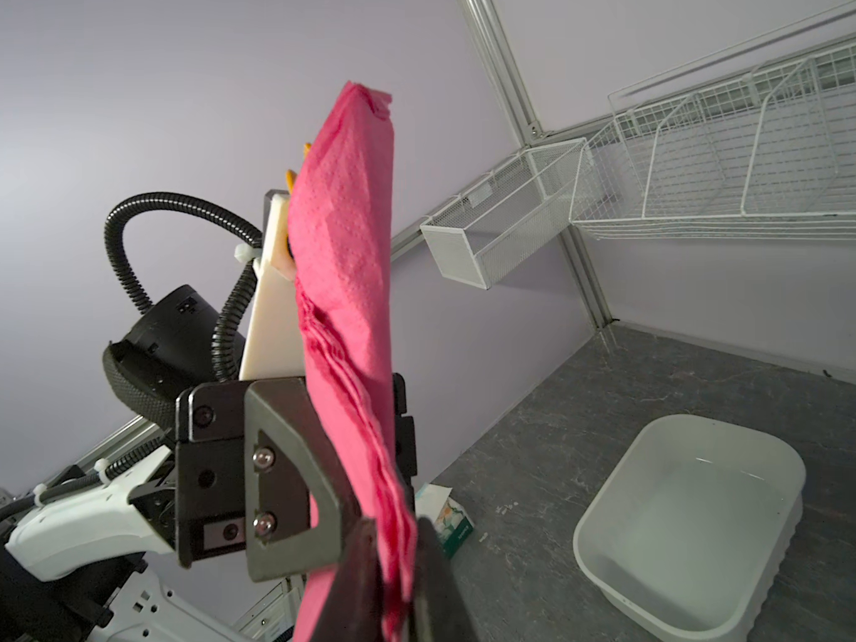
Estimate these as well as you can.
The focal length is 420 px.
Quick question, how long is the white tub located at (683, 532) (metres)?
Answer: 0.249
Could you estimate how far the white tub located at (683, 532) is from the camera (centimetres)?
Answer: 49.8
